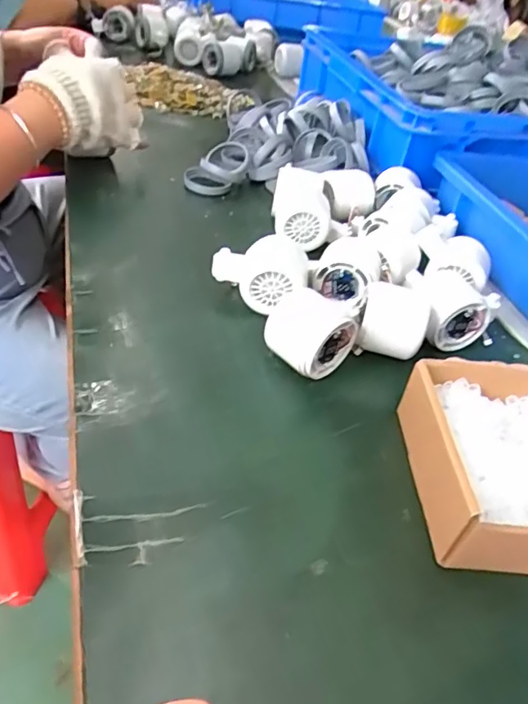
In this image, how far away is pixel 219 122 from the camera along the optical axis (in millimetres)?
874

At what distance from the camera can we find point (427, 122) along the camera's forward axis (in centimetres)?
65.1

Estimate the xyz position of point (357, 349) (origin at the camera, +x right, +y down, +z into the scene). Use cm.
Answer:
(8.0, -0.2, 46.6)

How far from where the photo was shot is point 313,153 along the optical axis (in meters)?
0.72

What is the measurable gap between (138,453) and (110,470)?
0.02m

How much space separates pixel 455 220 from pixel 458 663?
1.539 feet

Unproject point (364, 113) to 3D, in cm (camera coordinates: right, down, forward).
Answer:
(14.0, -33.4, 75.8)

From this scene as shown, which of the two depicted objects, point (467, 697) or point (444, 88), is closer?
point (467, 697)

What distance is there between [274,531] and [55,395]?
0.38 metres

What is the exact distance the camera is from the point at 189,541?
1.012ft

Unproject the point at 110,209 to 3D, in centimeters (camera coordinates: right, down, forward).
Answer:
(-16.7, -15.5, 59.1)

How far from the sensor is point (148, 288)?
49.8 centimetres

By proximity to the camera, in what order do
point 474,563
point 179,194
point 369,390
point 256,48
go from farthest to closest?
point 256,48
point 179,194
point 369,390
point 474,563

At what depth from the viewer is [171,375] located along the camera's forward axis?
1.334 ft

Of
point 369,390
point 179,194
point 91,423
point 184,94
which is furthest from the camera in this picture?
point 184,94

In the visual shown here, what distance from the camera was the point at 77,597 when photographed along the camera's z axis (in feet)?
0.91

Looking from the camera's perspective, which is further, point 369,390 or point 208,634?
point 369,390

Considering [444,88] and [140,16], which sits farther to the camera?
[140,16]

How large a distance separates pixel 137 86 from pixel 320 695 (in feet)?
2.92

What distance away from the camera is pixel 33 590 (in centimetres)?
99.1

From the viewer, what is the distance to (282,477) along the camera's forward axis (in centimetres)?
35.8

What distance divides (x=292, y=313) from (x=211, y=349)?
0.237 ft

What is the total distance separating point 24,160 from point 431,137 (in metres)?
0.46
